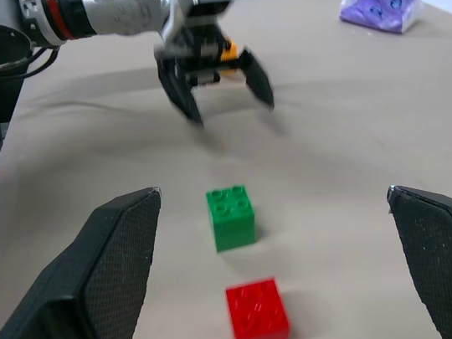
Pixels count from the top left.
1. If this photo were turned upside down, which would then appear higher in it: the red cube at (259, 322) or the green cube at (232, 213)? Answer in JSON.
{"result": "the red cube"}
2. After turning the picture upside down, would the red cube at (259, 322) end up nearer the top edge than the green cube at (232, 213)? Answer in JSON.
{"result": "yes"}
